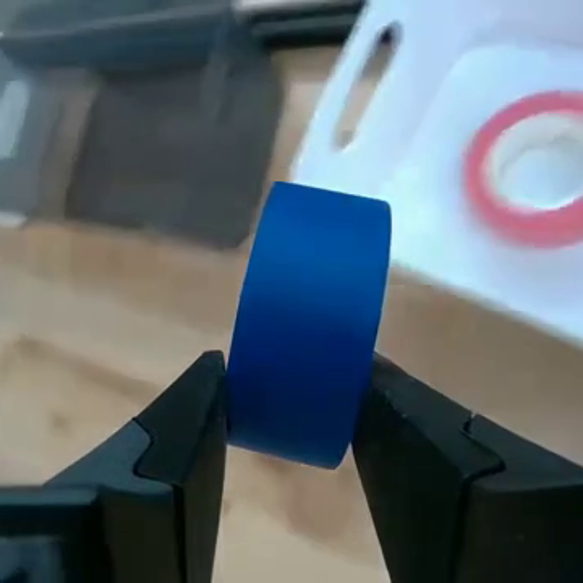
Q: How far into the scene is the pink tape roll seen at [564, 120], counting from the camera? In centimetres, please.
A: 21.8 centimetres, roughly.
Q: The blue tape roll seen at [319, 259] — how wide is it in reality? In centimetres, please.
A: 2.4 centimetres wide.
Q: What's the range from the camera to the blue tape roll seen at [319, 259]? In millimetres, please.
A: Roughly 94 millimetres from the viewpoint.
